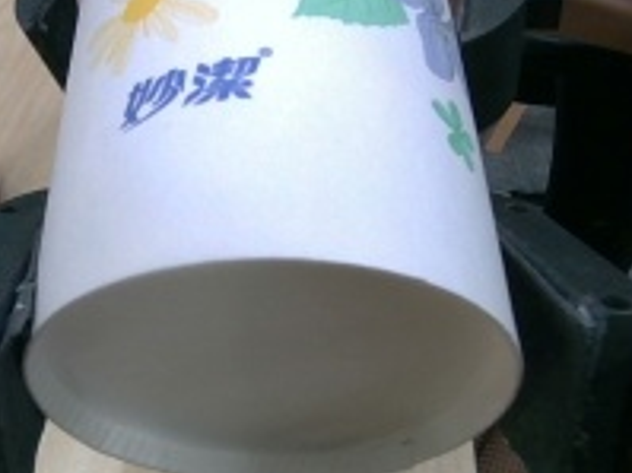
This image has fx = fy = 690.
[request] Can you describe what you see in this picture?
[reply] A white paper cup printed with colourful flowers and blue Chinese characters fills most of the view, with its open rim toward the camera and black gripper parts on either side.
[request] Tell me which of pixel <77, 293> and pixel <360, 420> is more distant from the lens. Reply in plain English.
[reply] Pixel <360, 420> is the more distant one.
[request] So how far is pixel <227, 77> from the cup at <265, 160>? Reply in plain English.
[reply] Close to 1.0 cm.
[request] How far away from the viewer does the cup at <265, 160> sit? Reply in plain English.
[reply] Maybe 5.7 cm.
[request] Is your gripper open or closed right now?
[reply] It is open, with its black parts spread apart on either side.
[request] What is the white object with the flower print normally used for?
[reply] Holding drinks
[request] what's the real distance pixel <195, 61> to pixel <33, 87>
Reply in plain English.
[reply] ~29.0 cm
